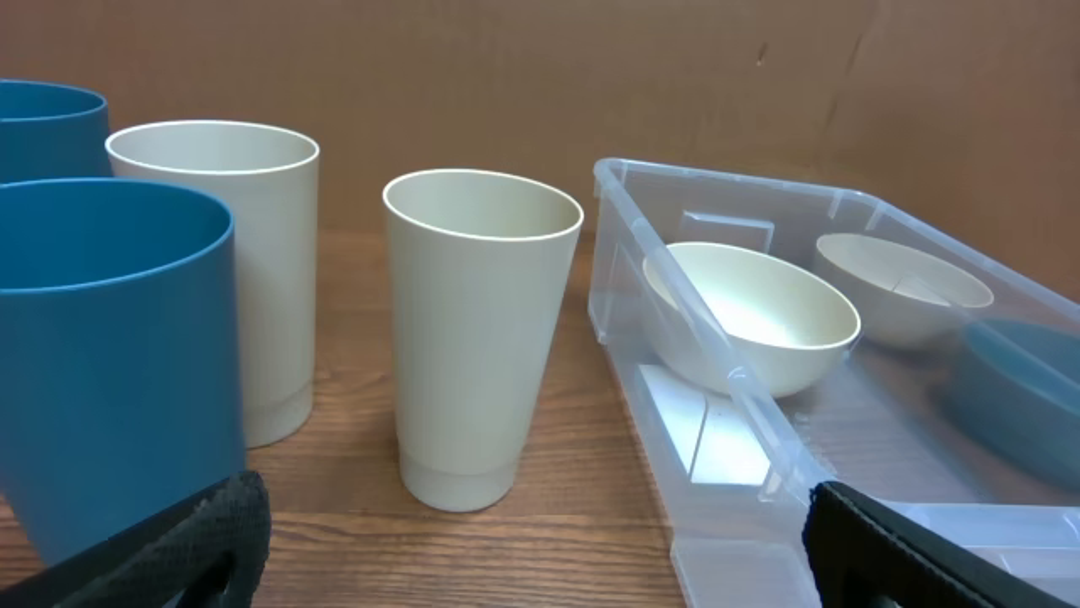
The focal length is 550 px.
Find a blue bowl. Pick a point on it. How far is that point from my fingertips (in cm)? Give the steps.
Where the fingertips would meet: at (536, 500), depth: about 9.5 cm
Blue bowl: at (1015, 387), depth: about 36.9 cm
Ahead = object depth - fingertip depth = 36.9 - 9.5 = 27.4 cm
Right of the fingertips: about 32.3 cm
Down from the fingertips: about 2.2 cm
Total distance = sqrt(ahead^2 + right^2 + down^2) = sqrt(27.4^2 + 32.3^2 + 2.2^2) = 42.4 cm
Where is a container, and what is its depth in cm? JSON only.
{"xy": [880, 429], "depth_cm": 41.7}
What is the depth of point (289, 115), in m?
0.534
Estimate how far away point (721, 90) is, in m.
0.559
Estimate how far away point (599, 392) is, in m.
0.412
